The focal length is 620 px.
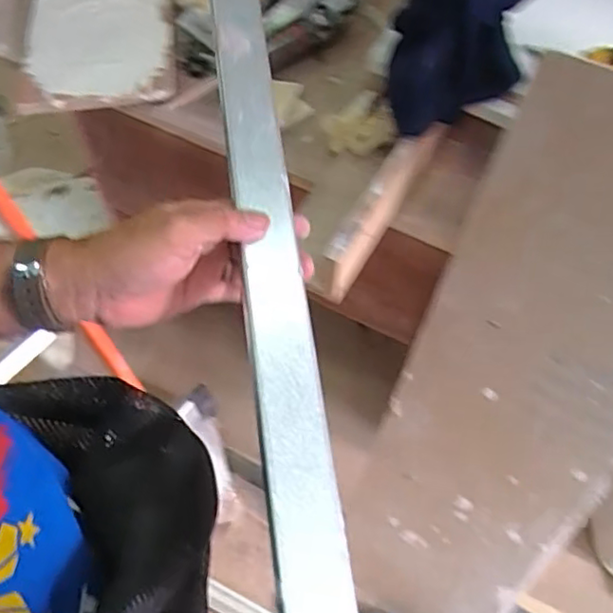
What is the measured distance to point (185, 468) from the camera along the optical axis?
402 mm

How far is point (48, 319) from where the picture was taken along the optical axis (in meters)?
0.36

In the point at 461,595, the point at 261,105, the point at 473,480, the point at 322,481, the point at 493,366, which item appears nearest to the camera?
the point at 322,481

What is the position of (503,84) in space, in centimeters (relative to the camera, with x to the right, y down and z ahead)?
(26.9, -30.3, 83.2)

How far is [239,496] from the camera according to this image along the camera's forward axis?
1.38 meters

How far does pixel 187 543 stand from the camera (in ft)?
1.15

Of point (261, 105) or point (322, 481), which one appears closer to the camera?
point (322, 481)

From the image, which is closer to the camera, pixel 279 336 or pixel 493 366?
pixel 279 336

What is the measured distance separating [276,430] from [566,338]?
0.61m

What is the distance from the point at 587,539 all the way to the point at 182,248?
4.267 ft

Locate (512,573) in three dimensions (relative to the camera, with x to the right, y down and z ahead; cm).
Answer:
(35.1, 45.3, 105.9)

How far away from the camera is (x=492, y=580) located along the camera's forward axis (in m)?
1.09

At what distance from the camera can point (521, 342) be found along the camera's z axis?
851 mm

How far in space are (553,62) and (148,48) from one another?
676mm

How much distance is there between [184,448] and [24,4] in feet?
3.37

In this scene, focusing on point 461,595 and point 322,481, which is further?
point 461,595

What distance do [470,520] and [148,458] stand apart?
2.597 ft

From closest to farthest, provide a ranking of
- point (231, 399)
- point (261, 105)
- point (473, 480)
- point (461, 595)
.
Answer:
point (261, 105), point (473, 480), point (461, 595), point (231, 399)

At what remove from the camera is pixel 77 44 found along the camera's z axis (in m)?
1.08

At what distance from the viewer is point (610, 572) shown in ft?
4.39

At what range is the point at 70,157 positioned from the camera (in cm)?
209.1

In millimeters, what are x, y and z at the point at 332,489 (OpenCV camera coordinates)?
(14, 96, 326)

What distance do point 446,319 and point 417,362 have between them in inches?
3.60
